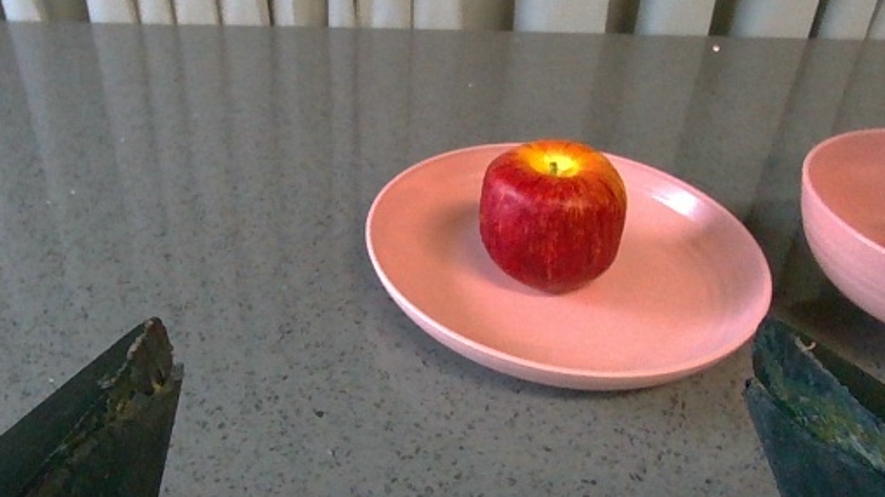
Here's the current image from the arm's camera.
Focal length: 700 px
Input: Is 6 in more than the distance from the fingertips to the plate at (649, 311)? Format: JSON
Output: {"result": false}
